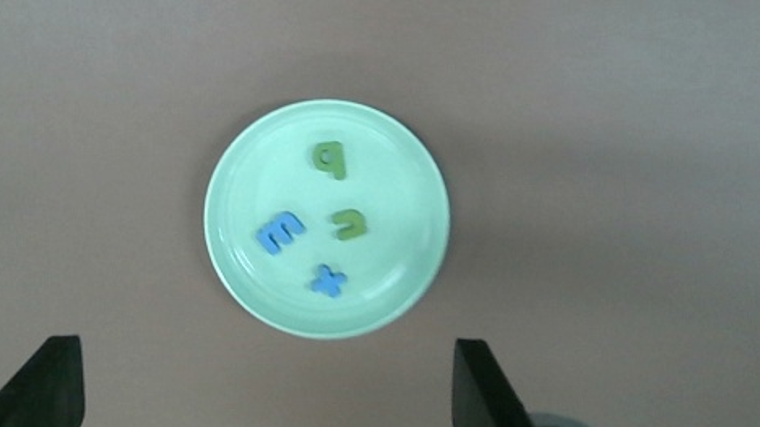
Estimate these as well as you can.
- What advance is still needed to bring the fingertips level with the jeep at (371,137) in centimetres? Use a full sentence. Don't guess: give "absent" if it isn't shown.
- absent
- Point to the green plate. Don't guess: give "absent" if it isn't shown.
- (328,218)
